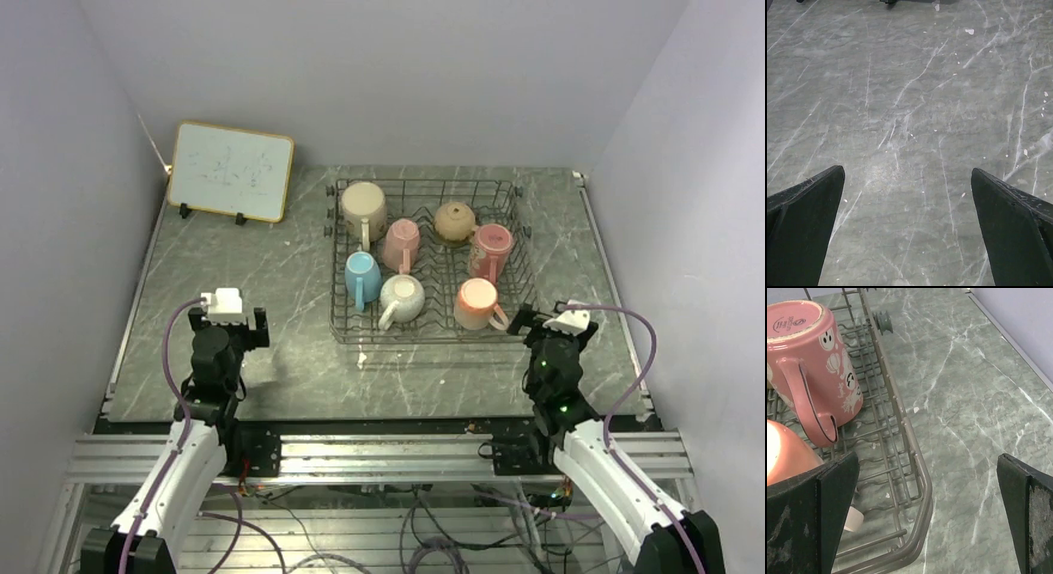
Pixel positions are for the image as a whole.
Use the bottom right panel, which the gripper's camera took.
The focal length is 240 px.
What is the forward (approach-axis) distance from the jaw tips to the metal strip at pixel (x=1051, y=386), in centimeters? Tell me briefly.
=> Still 19.5 cm.
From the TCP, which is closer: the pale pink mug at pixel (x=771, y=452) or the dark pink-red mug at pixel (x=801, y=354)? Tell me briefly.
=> The answer is the pale pink mug.
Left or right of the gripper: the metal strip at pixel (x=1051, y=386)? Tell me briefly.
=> That's right.
